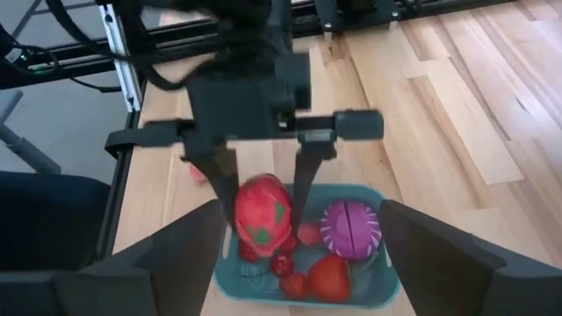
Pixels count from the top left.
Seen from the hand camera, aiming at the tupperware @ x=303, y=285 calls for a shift down.
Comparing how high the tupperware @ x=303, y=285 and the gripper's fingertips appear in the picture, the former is lower.
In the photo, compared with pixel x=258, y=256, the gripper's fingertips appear higher.
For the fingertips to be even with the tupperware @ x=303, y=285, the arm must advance 107 mm.
